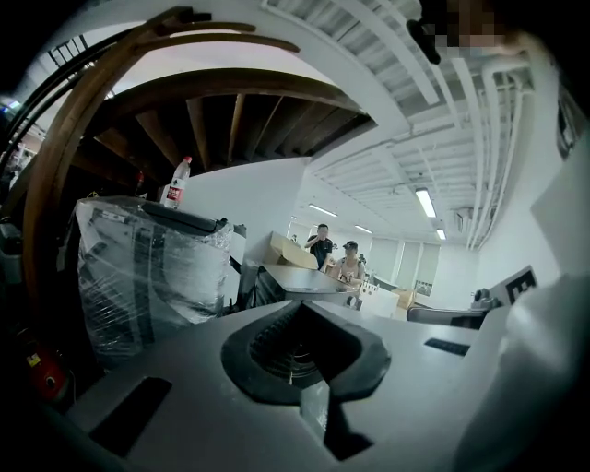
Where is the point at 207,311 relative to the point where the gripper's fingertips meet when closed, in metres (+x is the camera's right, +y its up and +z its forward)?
(-0.374, -0.260, 0.355)

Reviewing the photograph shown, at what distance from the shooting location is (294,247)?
165.2 cm

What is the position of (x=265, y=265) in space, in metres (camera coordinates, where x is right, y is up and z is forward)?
(-0.235, -0.232, 0.988)

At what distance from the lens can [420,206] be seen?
2.313 m

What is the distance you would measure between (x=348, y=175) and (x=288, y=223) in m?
1.580

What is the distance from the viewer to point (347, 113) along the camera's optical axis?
0.982 meters

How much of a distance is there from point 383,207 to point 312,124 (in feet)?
10.521

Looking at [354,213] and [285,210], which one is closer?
[285,210]

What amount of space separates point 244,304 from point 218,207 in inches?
45.61

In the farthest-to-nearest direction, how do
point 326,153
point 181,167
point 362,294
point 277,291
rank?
point 362,294
point 326,153
point 277,291
point 181,167

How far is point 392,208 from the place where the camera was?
327.6cm

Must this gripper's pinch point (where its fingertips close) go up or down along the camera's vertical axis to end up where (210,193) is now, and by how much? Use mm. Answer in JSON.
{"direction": "up", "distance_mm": 552}

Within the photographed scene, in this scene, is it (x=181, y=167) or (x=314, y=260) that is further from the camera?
(x=314, y=260)

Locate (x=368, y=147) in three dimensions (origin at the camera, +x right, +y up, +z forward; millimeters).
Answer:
(825, 1029, 1374)

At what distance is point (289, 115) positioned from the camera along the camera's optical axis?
95.3 centimetres

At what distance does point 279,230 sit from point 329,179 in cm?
173.8

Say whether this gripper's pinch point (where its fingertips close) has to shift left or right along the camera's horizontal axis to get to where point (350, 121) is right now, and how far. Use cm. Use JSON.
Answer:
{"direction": "right", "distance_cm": 59.0}

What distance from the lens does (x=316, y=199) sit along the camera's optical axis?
4.304 meters

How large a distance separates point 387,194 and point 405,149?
4.808ft

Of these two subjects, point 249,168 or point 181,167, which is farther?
point 249,168

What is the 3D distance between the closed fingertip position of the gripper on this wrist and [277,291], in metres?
0.620

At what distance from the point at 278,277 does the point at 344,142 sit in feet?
5.446

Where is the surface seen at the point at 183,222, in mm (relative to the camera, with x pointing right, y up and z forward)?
(-399, 41, 406)

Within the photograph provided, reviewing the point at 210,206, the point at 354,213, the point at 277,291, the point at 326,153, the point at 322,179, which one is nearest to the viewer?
the point at 277,291

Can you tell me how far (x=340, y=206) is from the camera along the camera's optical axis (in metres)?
4.262

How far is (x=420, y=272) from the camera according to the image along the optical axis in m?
4.216

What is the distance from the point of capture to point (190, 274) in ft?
1.339
